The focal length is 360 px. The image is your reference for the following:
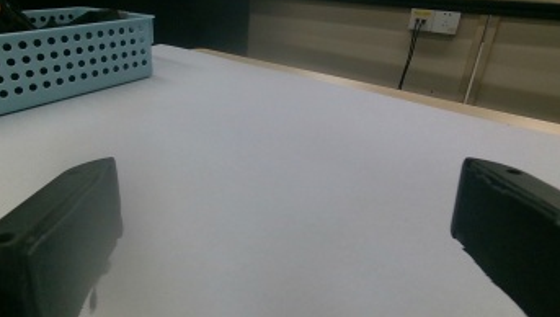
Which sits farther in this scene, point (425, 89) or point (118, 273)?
point (425, 89)

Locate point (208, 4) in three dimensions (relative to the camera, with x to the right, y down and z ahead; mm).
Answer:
(-233, -500, 1117)

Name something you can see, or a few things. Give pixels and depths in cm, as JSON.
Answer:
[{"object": "basket", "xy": [31, 66], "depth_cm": 36.2}]

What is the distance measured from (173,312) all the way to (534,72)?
150.6 centimetres

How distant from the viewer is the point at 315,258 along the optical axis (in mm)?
211

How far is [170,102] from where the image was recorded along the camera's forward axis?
1.367ft

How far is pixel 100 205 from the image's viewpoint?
0.077 m

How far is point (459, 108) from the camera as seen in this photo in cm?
49.1

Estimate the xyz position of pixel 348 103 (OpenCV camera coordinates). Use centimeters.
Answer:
(8.2, -6.7, 43.6)

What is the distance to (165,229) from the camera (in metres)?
0.225

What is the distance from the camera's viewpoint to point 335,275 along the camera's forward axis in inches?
7.92

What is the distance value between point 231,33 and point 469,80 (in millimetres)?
919

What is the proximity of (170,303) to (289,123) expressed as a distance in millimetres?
237

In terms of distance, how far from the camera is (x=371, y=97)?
45.8 cm

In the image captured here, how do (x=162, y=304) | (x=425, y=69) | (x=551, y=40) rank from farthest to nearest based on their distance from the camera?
(x=425, y=69)
(x=551, y=40)
(x=162, y=304)

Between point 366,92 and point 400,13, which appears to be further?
point 400,13

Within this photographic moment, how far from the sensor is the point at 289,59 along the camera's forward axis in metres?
1.769

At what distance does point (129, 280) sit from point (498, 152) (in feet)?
1.068
